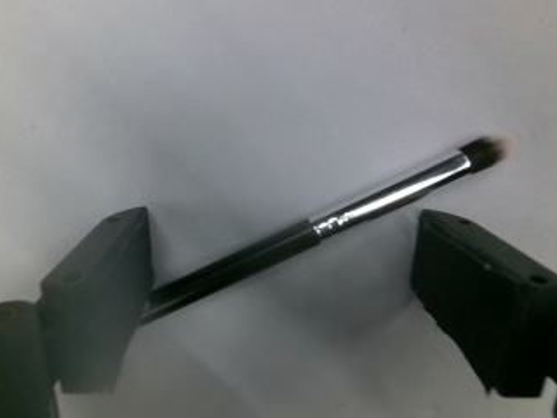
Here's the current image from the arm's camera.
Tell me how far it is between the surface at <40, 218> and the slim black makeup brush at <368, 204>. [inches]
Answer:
Approximately 3.4 in
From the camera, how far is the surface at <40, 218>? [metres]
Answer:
Approximately 0.096 m
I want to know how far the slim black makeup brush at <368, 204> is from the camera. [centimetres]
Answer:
Approximately 9.8 cm
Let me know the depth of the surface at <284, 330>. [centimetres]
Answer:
Approximately 10.5 cm
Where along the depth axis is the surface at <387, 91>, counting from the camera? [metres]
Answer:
Approximately 0.096 m
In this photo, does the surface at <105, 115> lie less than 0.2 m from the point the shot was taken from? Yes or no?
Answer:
Yes
